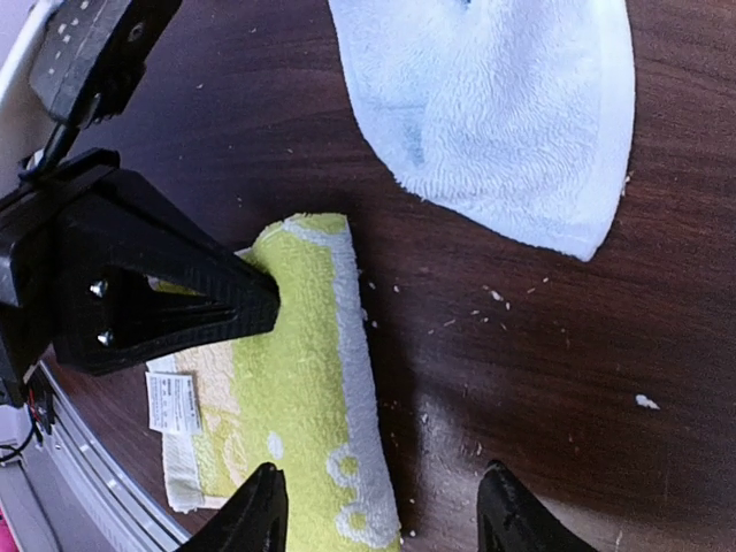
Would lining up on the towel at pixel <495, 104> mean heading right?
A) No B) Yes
B)
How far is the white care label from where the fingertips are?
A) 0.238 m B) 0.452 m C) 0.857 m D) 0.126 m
D)
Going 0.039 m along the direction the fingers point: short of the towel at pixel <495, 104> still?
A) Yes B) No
A)
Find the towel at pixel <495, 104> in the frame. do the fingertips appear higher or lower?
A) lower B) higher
A)
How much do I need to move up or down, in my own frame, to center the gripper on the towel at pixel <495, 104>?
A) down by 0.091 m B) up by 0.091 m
B)
